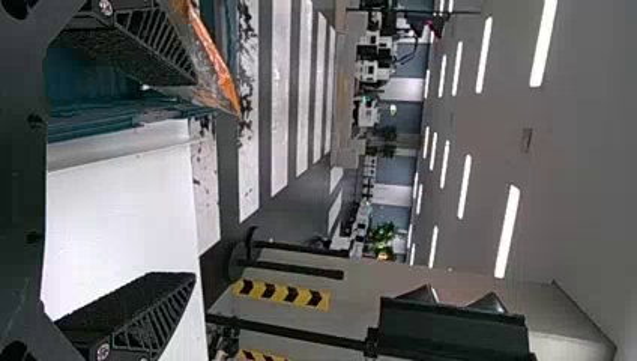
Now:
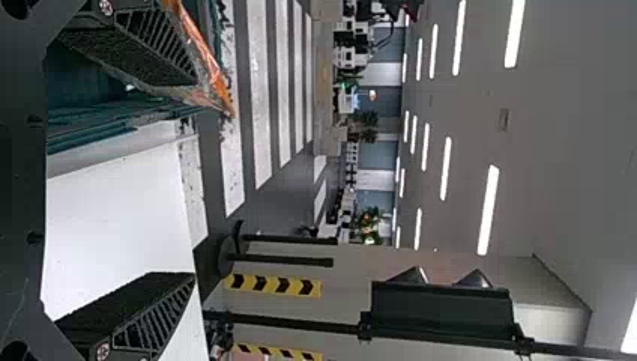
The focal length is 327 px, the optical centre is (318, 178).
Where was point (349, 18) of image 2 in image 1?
[373, 33]
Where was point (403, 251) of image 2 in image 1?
[416, 269]
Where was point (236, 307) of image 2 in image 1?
[243, 313]
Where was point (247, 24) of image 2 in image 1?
[271, 34]
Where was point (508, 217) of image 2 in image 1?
[528, 240]
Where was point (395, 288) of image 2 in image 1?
[405, 306]
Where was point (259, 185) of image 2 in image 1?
[274, 193]
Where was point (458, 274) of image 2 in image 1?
[472, 296]
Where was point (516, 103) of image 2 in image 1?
[540, 123]
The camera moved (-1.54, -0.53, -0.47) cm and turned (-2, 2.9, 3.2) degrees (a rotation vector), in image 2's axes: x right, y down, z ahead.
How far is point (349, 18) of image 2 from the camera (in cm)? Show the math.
Same point in image 1: (373, 33)
Lens distortion: small
Without the rotation = (373, 33) rotated by (2, -2.9, -3.2) degrees = (348, 18)
Shift in x = 348 − 349 = -1 px, too small to triangulate
Estimated depth ≈ 836.4 cm
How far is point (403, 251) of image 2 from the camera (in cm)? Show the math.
Same point in image 1: (416, 269)
Lens distortion: small
Without the rotation = (416, 269) rotated by (2, -2.9, -3.2) degrees = (402, 251)
Shift in x = 402 − 403 = -1 px, too small to triangulate
Estimated depth ≈ 312.3 cm
